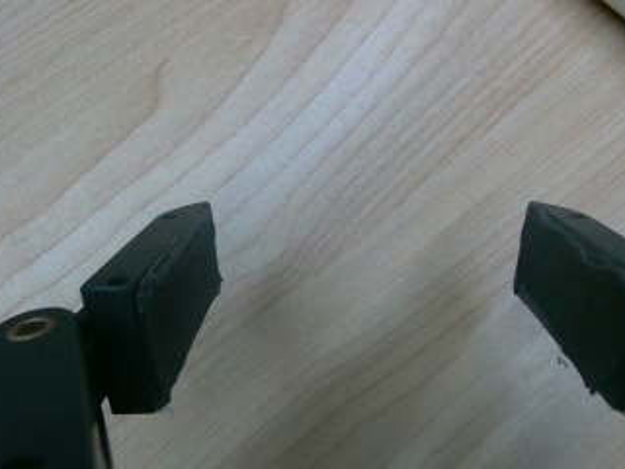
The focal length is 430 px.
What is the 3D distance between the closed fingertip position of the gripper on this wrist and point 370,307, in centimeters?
1.4

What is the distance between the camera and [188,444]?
0.377 feet

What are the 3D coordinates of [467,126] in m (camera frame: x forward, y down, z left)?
(0.128, -0.034, -0.048)

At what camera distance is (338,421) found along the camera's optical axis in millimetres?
113

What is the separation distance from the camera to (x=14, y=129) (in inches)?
5.50

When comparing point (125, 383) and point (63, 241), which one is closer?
point (125, 383)

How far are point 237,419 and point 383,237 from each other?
0.064 meters

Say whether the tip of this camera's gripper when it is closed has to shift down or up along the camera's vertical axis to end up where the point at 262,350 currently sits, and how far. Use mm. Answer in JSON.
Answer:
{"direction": "down", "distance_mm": 25}

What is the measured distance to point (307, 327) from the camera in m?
0.119

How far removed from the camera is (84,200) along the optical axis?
13.3cm

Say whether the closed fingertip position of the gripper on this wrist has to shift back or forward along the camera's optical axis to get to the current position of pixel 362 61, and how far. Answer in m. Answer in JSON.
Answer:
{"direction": "forward", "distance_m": 0.023}

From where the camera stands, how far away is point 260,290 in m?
0.122

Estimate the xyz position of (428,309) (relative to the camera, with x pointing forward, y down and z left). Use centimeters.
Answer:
(11.7, 2.1, -3.3)

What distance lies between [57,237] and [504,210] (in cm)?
13.3

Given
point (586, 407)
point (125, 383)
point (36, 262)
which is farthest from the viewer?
point (36, 262)

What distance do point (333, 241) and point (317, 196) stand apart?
0.014 m

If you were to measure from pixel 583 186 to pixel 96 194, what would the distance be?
0.147m

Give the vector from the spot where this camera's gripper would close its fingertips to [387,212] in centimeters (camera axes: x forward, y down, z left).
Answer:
(1.2, -1.4, -0.6)

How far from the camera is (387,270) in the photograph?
0.121 m

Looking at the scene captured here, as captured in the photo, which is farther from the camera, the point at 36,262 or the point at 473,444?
the point at 36,262

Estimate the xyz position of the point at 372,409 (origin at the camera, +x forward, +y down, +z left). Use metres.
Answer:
(0.113, 0.047, -0.016)

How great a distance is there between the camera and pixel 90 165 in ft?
0.443

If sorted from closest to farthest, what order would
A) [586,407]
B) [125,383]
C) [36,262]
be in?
[125,383] → [586,407] → [36,262]

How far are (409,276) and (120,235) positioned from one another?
0.086m

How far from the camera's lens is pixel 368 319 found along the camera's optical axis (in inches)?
4.65

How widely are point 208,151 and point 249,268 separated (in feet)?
0.129

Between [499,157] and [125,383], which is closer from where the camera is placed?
[125,383]
